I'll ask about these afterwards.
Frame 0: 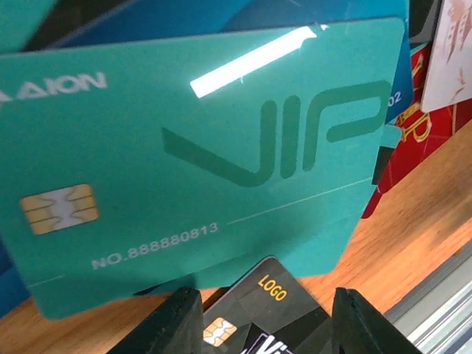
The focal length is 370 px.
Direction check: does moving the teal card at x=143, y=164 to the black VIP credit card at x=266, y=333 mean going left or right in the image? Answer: Right.
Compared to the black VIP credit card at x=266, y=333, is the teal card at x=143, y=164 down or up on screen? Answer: Up.
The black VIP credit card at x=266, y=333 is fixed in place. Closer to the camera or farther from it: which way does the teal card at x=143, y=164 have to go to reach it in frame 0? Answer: Farther.
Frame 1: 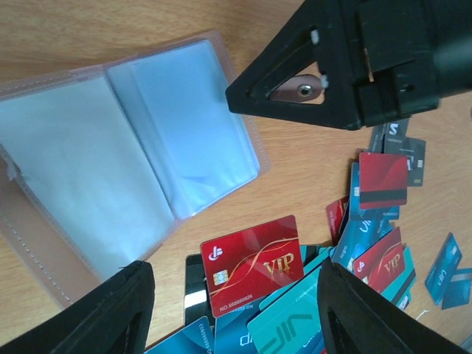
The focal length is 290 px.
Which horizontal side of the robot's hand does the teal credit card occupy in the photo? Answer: Right.
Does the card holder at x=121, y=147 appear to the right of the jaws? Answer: No.
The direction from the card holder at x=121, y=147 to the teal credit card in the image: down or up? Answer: Down.
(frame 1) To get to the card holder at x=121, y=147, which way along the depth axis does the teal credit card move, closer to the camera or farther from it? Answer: Closer.
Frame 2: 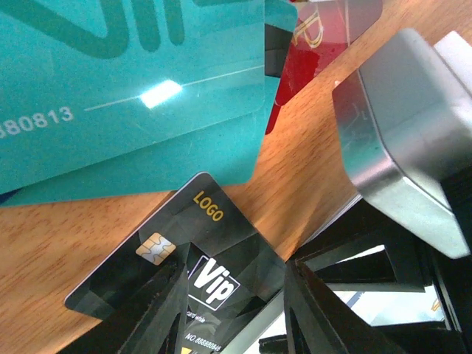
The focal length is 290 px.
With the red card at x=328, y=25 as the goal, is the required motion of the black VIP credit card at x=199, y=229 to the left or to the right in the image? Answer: Right.
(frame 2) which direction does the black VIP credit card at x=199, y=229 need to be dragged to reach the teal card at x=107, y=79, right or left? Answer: Left.
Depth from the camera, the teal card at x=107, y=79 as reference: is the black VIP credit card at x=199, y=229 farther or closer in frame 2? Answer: Farther.
